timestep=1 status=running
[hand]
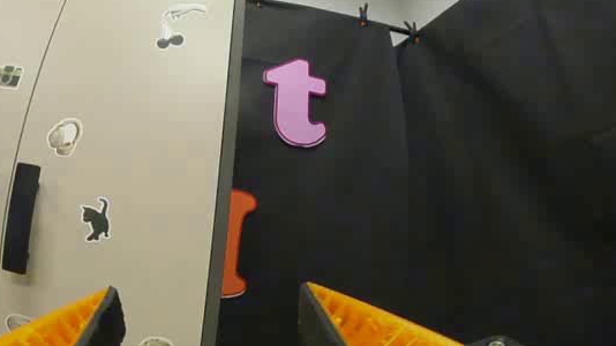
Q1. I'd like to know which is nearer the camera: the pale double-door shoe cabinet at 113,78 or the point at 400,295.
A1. The pale double-door shoe cabinet at 113,78.

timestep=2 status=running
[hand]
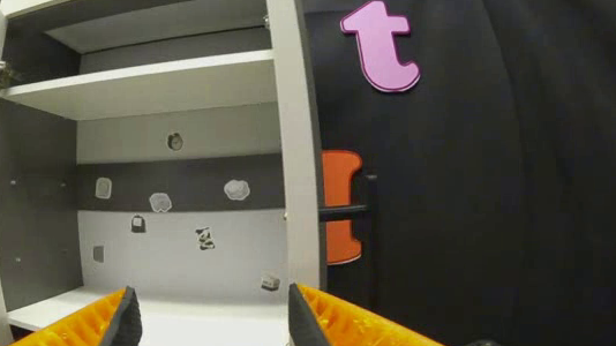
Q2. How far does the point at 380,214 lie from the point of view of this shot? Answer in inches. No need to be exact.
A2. Roughly 37 inches.

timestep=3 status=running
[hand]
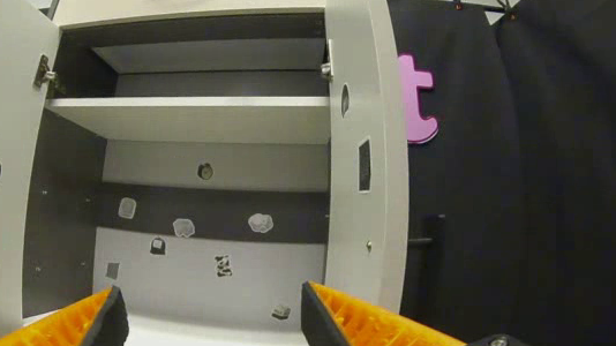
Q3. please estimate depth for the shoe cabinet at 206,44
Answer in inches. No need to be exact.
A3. Roughly 26 inches.

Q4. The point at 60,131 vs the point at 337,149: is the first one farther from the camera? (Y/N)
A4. Y.

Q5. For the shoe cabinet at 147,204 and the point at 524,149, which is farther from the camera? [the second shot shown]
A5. The point at 524,149.

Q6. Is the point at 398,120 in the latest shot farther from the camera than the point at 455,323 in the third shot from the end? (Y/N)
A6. N.

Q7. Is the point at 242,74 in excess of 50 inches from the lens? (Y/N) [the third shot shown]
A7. N.

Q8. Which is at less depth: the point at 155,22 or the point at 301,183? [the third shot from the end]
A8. The point at 155,22.

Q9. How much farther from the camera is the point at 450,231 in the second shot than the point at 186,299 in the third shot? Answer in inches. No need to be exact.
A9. 6 inches.

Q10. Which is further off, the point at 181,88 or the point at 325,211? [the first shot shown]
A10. The point at 325,211.

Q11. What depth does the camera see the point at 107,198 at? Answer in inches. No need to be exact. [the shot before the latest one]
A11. Roughly 31 inches.

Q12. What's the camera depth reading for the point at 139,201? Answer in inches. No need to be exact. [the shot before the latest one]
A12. Roughly 31 inches.

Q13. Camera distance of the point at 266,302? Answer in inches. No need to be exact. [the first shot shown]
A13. Roughly 39 inches.

